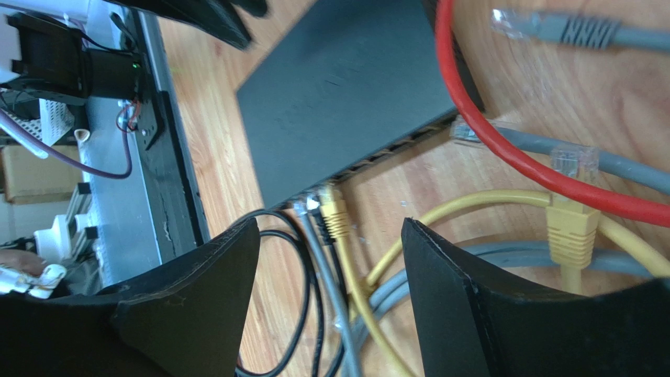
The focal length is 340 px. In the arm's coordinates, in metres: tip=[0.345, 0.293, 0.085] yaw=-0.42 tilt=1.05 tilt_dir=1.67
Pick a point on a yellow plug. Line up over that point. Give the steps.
Yellow plug: at (334, 210)
Spot straight below the gripper: (399, 214)
Gap right in the picture ≈ -0.037 m
Gap up in the picture ≈ 0.001 m
Picture right, in the arm's axes = (cos(yaw), sin(yaw)) = (cos(-0.42), sin(-0.42)) = (0.913, -0.408)
Picture up, in the arm's axes = (-sin(yaw), cos(yaw)) = (0.408, 0.913)
Move = gap right × picture right + gap up × picture up = -0.037 × (0.913, -0.408) + 0.001 × (0.408, 0.913) = (-0.033, 0.016) m
Target = tip + move = (0.345, 0.293) + (-0.033, 0.016) = (0.312, 0.309) m
Distance to move = √((-0.033)² + 0.016²) = 0.037 m
Lined up before the move (within 0.02 m)? 0.037 ≥ 0.02, so no
